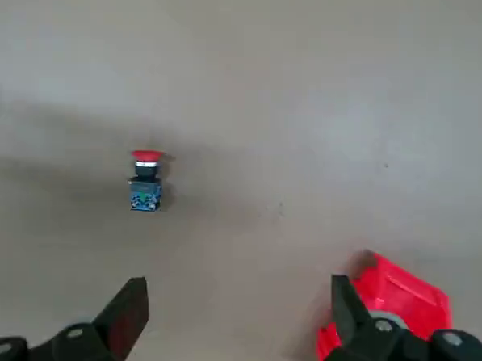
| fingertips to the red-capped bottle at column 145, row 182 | 0.289 m |
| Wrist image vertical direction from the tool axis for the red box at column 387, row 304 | Down |
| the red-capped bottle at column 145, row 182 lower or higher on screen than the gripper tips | Higher |
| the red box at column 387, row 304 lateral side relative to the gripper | Right |
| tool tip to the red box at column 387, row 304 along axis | 0.238 m |
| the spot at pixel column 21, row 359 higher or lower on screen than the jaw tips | Lower |
